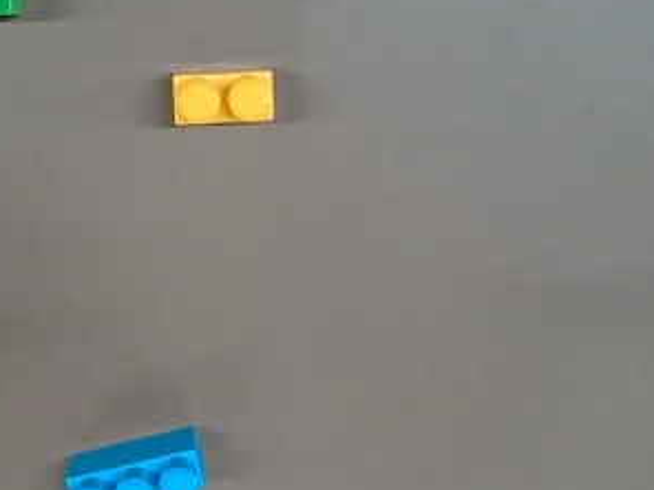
### Less than 30 inches between the lens and pixel column 124, row 82? Yes or no?
yes

### Less than 40 inches between the lens and pixel column 100, row 464? Yes or no?
yes

### Less than 60 inches between the lens and pixel column 566, row 422? Yes or no?
yes

